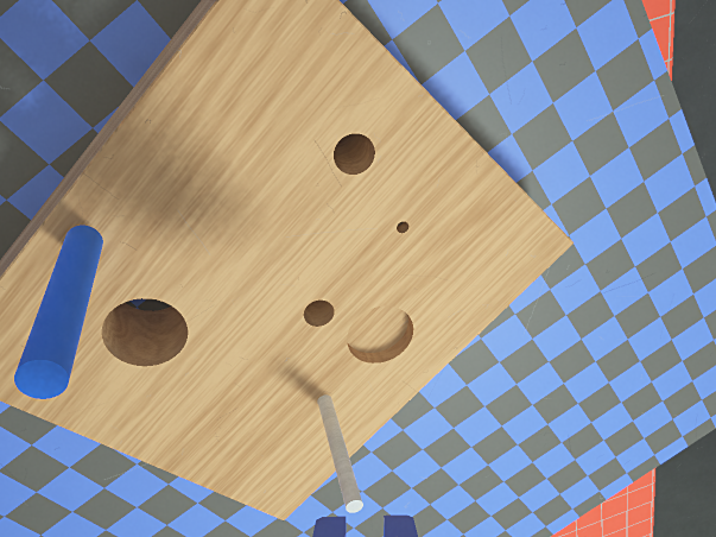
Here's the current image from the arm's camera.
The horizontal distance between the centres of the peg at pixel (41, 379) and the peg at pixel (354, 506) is 105mm.
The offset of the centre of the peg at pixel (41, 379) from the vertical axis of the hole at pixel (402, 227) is 101mm.
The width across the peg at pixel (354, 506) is 6mm.
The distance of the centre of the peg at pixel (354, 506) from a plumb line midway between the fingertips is 40mm.
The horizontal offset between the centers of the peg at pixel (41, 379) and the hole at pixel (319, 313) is 80mm.
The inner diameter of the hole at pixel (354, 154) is 13mm.
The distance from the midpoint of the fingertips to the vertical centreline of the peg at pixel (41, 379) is 76mm.
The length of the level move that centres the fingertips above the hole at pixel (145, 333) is 54mm.
